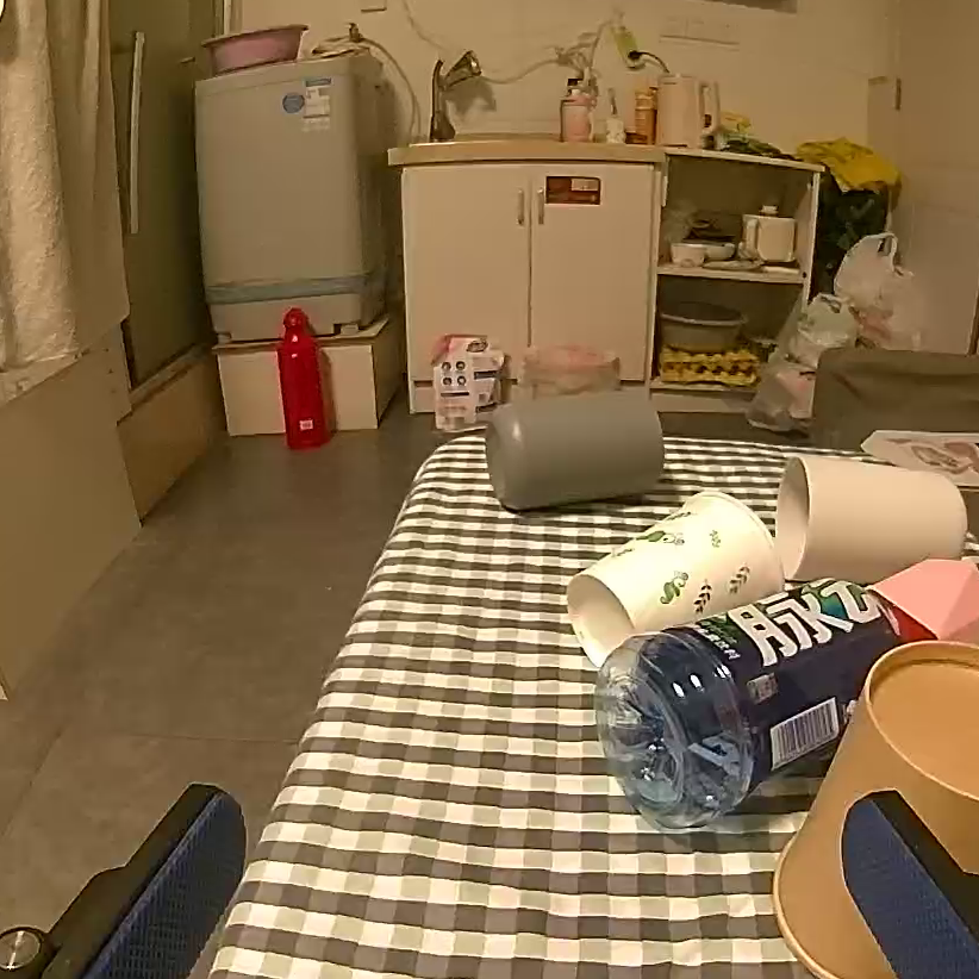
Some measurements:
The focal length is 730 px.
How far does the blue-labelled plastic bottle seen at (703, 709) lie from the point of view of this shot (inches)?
About 9.1 in from the camera.
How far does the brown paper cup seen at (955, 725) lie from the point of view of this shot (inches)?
About 7.1 in from the camera.
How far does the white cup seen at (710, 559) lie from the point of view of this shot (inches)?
About 12.1 in from the camera.
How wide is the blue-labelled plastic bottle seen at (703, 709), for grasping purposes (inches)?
2.3 in, roughly.
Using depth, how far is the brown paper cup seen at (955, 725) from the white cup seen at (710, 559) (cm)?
About 14.3 cm apart.
